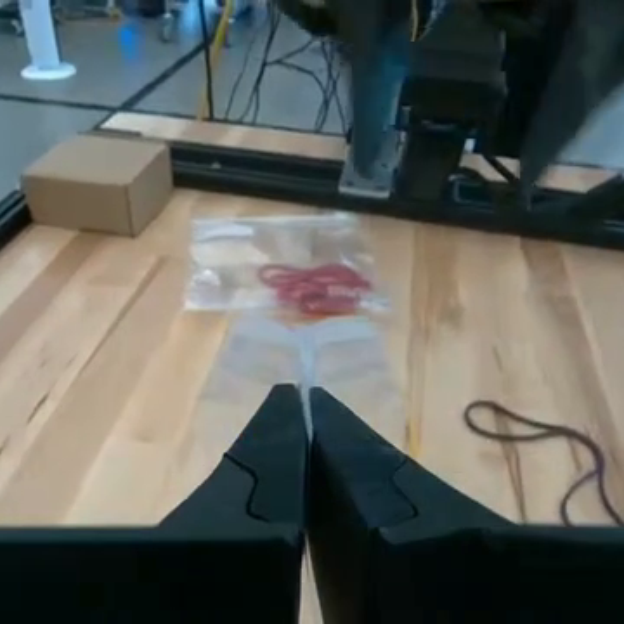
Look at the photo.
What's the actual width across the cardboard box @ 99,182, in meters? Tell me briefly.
In reality, the cardboard box @ 99,182 is 0.140 m wide.
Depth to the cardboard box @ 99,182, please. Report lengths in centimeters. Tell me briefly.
The camera is separated from the cardboard box @ 99,182 by 50.0 cm.
